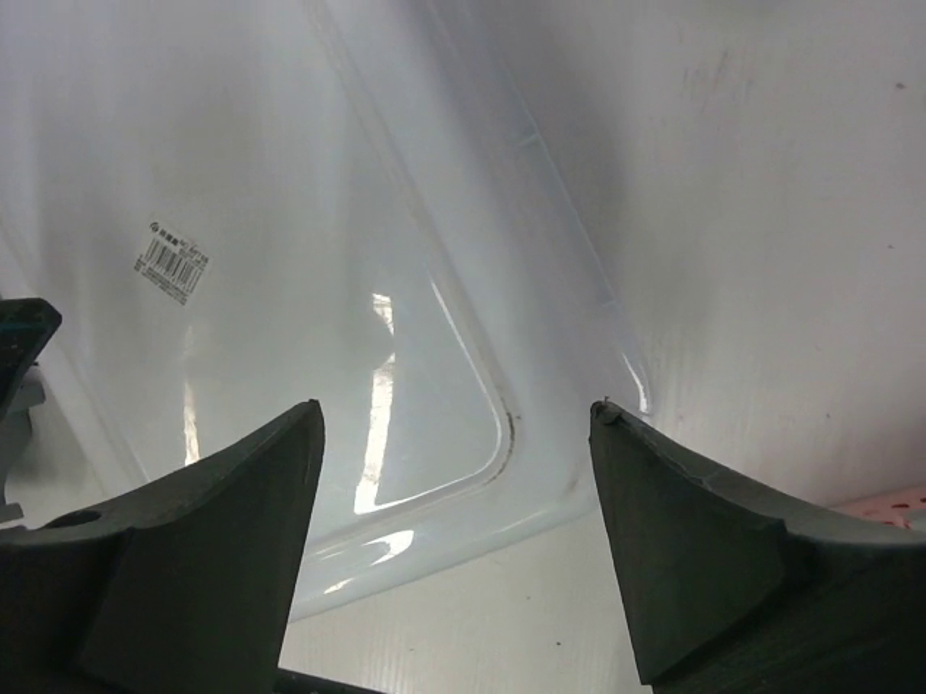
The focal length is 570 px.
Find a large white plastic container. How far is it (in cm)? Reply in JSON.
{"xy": [387, 263], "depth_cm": 23.9}
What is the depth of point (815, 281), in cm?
33.4
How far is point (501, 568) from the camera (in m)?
0.408
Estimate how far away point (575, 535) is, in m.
0.392
